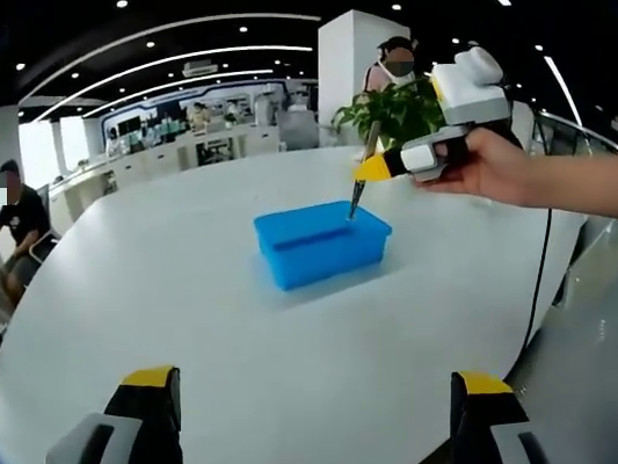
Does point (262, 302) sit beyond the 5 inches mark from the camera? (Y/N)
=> Y
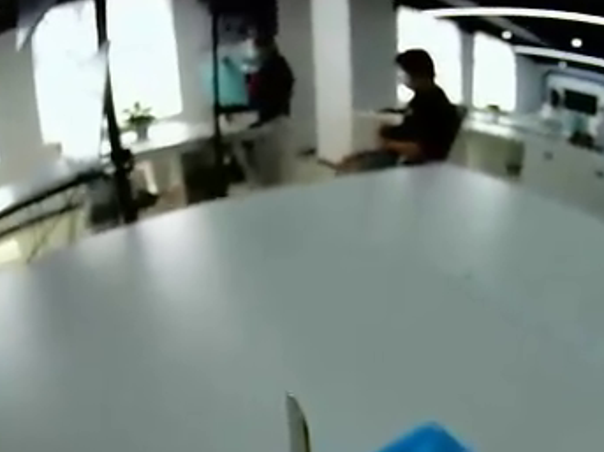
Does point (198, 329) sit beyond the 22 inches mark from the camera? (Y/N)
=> N
